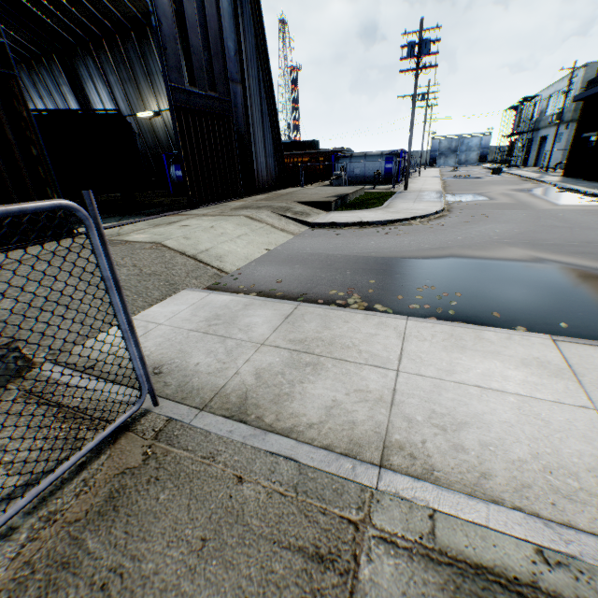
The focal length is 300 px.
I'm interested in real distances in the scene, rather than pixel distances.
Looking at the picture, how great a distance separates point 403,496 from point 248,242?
28.2ft

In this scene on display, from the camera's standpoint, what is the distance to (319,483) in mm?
2391

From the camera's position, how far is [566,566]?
1839 mm

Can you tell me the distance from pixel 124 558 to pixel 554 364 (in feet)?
15.0

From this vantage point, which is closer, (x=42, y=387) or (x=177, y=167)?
(x=42, y=387)

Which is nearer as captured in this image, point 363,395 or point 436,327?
point 363,395

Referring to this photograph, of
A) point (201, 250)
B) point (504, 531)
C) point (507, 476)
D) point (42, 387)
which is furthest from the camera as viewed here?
point (201, 250)

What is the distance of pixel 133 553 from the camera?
6.61ft

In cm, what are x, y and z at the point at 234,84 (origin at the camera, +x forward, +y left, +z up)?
(1664, 361, 1193)

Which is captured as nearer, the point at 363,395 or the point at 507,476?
the point at 507,476

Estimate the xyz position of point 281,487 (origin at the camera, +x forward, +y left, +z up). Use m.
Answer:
(2.38, 0.14, -1.50)

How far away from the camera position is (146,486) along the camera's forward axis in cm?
244

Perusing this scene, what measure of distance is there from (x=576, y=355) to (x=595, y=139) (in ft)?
94.2

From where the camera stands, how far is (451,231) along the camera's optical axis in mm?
10812

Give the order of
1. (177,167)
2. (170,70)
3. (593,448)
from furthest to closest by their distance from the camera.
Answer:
(177,167)
(170,70)
(593,448)

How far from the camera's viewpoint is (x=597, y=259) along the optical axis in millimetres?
7371

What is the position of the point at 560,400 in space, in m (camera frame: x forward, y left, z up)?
(3.05, -2.66, -1.03)

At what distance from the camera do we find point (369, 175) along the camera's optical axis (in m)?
30.2

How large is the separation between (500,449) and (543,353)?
74.3 inches

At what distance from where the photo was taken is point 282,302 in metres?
5.54

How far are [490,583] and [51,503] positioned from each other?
3.14 meters

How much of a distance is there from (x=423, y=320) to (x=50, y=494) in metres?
4.72

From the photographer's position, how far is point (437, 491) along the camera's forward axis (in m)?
2.28
